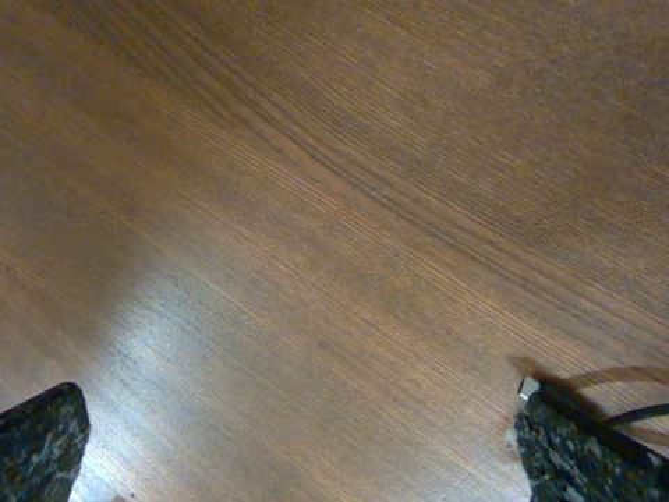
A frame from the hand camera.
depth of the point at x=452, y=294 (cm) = 27.3
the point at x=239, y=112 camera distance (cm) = 29.6
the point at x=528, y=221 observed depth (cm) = 25.9
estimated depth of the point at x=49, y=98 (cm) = 33.3
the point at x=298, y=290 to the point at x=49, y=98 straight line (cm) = 24.3
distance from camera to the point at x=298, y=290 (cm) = 29.8
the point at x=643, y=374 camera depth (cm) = 25.2
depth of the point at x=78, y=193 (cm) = 33.5
